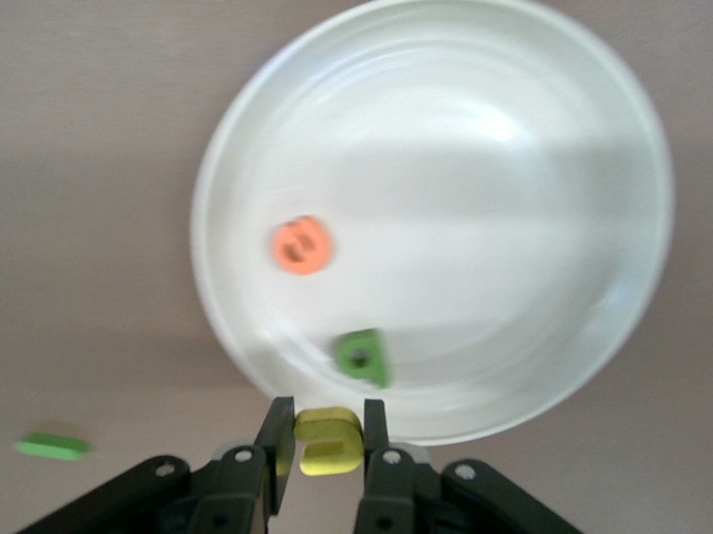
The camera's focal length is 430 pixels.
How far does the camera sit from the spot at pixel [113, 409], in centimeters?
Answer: 23.6 cm
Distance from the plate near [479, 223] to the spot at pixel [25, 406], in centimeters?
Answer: 26.0 cm
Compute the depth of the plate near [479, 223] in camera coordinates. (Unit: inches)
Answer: 7.8 in
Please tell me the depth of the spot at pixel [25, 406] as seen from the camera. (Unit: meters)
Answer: 0.234 m
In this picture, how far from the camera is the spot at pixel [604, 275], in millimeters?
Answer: 199 mm
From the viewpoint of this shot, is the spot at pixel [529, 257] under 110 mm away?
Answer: no
